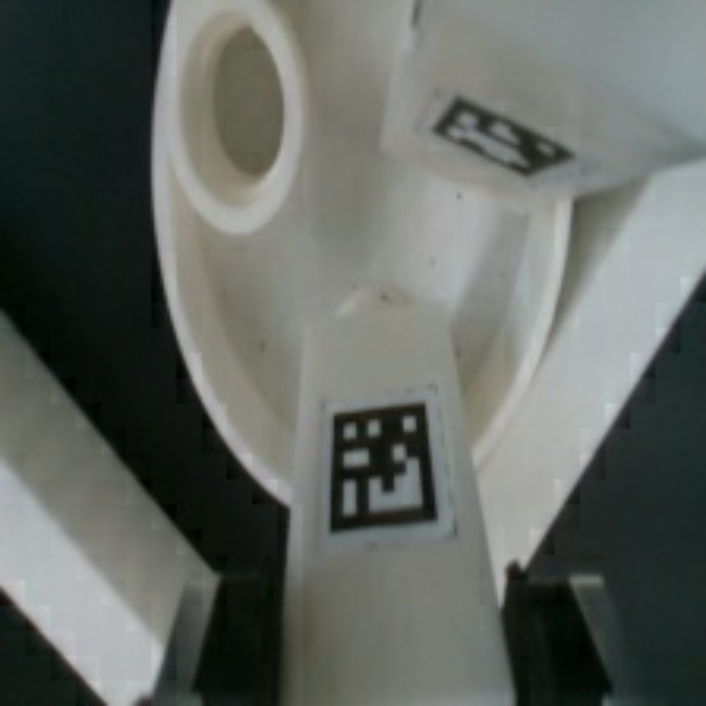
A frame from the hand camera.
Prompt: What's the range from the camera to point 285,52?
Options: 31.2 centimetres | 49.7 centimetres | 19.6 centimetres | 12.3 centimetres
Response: 12.3 centimetres

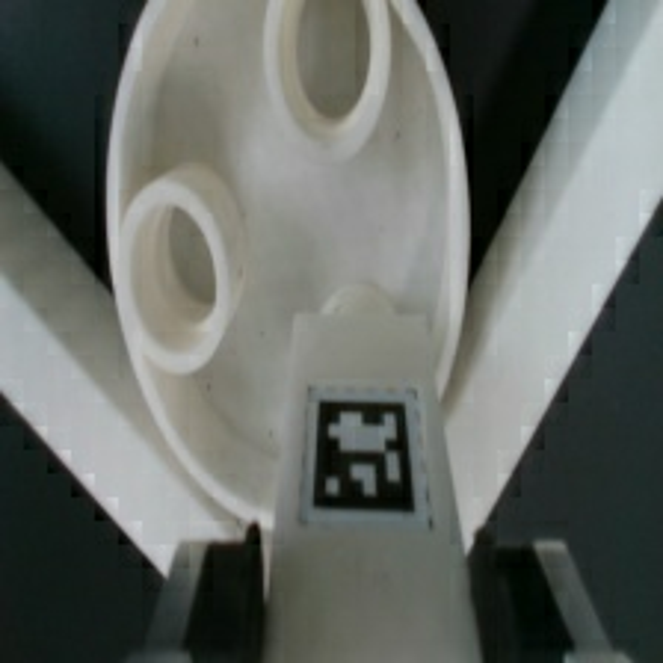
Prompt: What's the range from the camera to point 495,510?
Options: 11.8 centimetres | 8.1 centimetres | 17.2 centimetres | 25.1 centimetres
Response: 17.2 centimetres

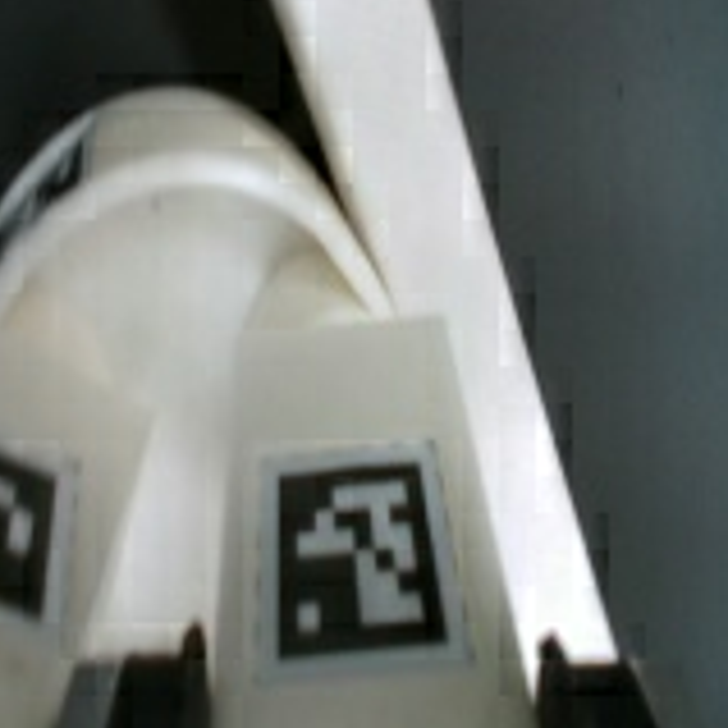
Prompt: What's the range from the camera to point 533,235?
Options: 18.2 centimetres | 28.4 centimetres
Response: 18.2 centimetres

